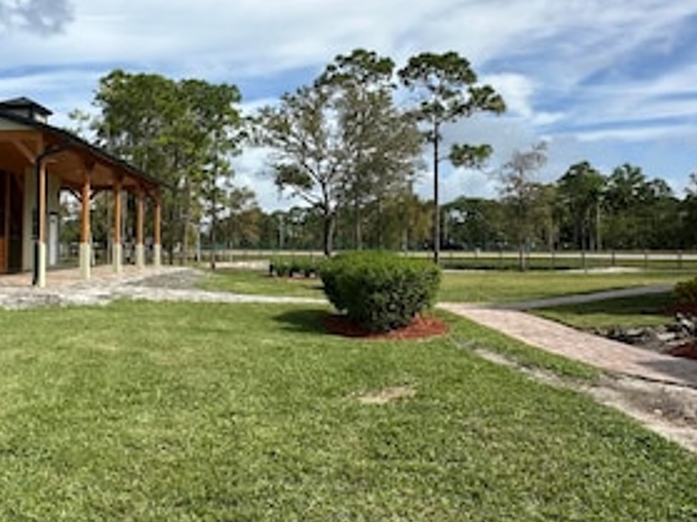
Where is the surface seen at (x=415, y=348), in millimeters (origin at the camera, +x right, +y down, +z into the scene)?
(644, 932, 8096)

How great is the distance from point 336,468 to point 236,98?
88.8 ft

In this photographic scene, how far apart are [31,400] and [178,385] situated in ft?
3.93

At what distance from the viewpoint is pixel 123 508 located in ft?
10.8

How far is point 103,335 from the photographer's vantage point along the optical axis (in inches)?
309

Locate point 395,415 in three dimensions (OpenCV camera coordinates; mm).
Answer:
(271, 1075, 5209)

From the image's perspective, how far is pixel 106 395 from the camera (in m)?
5.23

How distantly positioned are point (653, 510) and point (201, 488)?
2.18 meters

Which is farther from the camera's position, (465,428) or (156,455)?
(465,428)

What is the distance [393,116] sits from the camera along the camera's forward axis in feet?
100

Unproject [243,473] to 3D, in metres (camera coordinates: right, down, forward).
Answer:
(-0.60, 1.14, 3.85)

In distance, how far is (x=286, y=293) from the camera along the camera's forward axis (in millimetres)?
14837

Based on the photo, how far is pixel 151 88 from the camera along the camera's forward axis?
2573 cm

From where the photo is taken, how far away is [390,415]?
521 cm

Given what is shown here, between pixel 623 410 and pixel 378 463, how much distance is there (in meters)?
2.50

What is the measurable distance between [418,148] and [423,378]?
2537 centimetres

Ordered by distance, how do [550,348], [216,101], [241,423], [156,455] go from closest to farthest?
[156,455] < [241,423] < [550,348] < [216,101]

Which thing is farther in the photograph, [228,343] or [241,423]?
[228,343]

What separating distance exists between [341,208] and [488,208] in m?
27.9

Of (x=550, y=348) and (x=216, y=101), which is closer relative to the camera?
(x=550, y=348)

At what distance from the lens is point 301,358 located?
282 inches

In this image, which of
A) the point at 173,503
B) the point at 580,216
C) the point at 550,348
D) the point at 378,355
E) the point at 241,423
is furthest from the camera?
the point at 580,216

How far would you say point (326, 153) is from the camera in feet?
99.0
